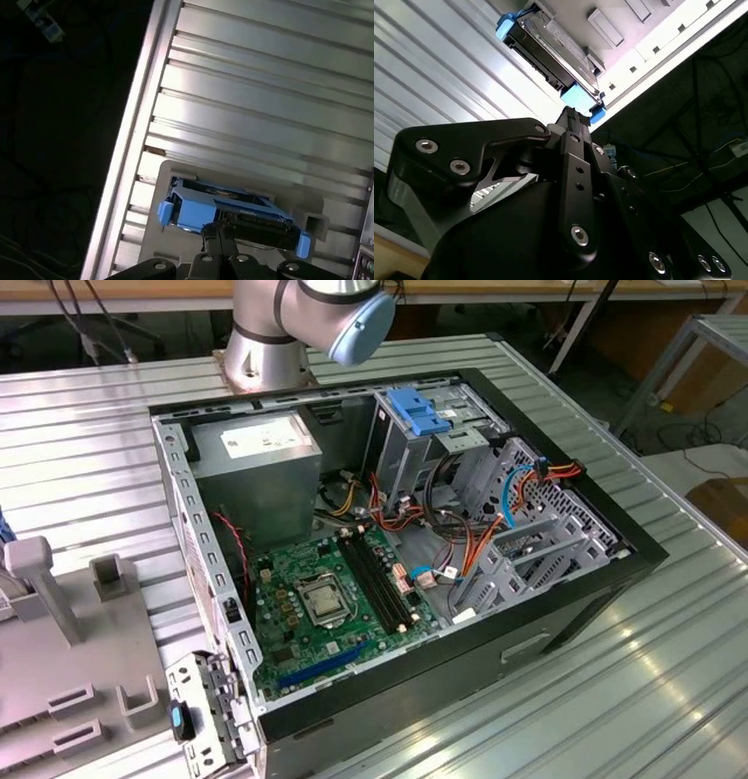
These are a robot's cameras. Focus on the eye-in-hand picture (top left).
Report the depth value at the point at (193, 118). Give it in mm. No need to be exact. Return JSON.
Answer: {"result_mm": 373}
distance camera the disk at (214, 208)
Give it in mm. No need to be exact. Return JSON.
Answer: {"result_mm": 214}
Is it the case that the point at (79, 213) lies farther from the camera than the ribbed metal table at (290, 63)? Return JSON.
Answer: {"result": true}
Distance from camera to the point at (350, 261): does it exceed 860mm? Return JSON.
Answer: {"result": false}
